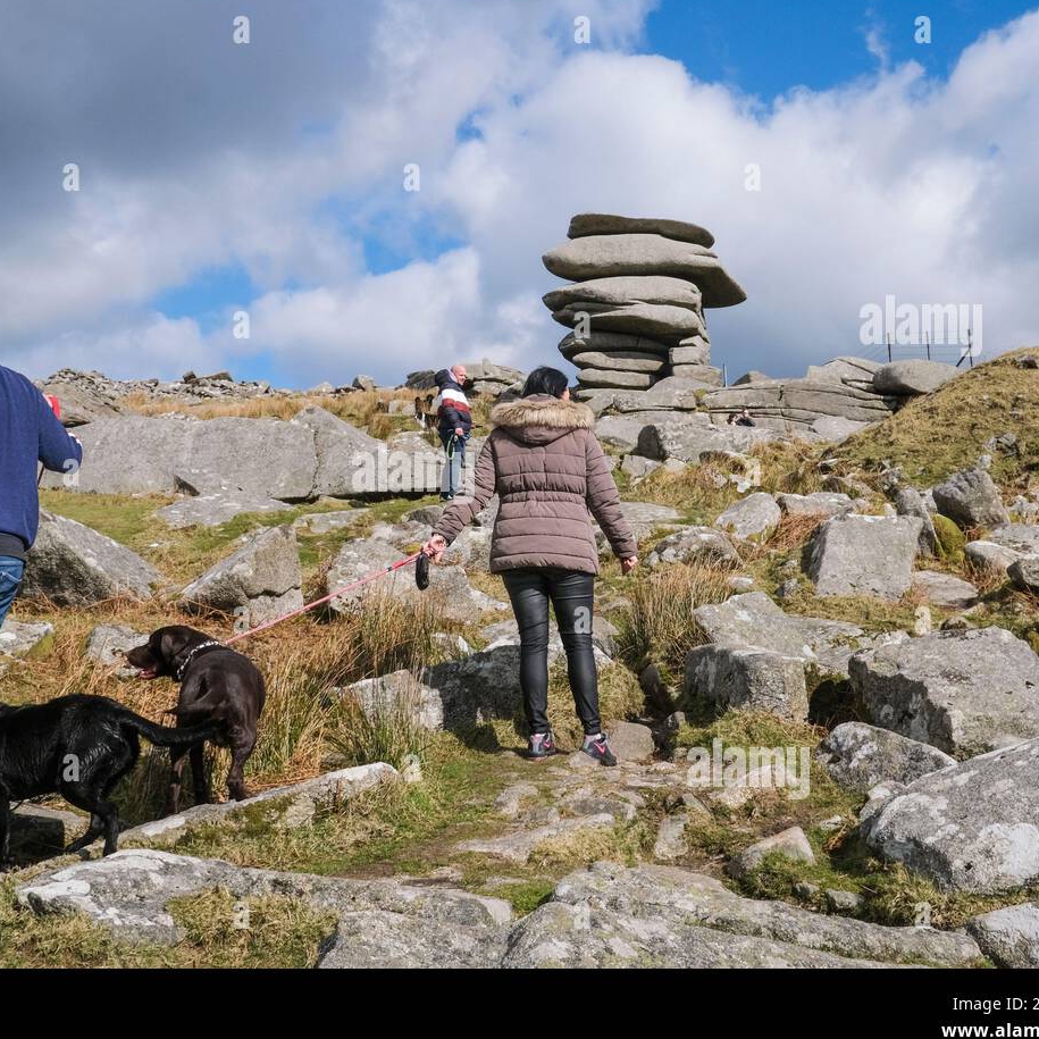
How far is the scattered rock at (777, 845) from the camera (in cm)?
426.6
